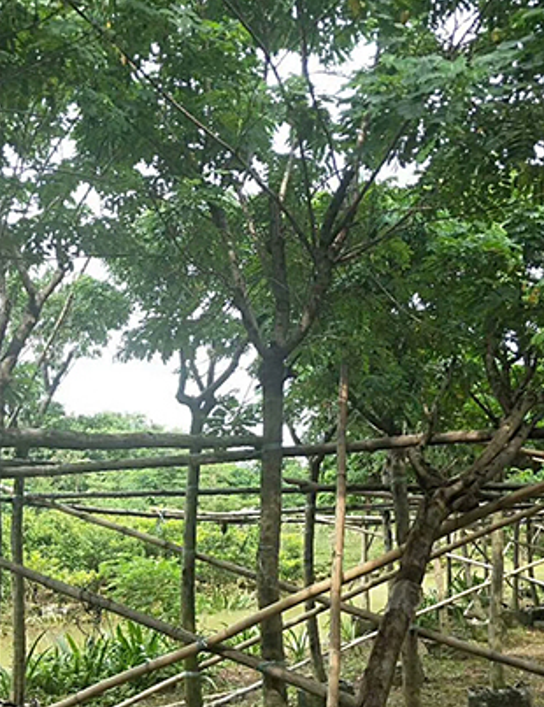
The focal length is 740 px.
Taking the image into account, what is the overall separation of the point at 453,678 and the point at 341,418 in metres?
7.18

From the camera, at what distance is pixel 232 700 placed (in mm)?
7983

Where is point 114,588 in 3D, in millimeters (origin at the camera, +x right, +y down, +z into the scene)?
(-3033, 4537, 13929)

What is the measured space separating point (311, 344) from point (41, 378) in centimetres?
561

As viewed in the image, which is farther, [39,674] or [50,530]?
[50,530]

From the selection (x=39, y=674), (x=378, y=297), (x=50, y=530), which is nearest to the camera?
(x=378, y=297)

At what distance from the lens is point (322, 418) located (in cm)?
729

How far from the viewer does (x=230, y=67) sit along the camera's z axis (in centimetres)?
410

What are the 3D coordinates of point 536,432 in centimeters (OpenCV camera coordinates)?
(124, 38, 361)

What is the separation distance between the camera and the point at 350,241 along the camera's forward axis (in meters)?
5.07

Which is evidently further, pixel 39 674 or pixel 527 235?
pixel 39 674

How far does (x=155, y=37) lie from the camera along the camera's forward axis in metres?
3.85

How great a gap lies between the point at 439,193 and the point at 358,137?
62cm

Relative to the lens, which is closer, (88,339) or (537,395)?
(537,395)

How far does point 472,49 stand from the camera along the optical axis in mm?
3785

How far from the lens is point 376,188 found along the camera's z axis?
5236 millimetres

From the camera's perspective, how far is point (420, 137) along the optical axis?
415cm

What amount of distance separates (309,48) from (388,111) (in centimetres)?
93

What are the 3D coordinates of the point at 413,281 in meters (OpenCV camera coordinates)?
(0.98, -0.50, 5.28)

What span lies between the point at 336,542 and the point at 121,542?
16.6m

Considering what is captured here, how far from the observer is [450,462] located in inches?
354

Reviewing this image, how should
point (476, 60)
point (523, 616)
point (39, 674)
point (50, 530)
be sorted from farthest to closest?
point (50, 530) > point (523, 616) > point (39, 674) > point (476, 60)

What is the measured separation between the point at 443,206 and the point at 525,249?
1.06 m
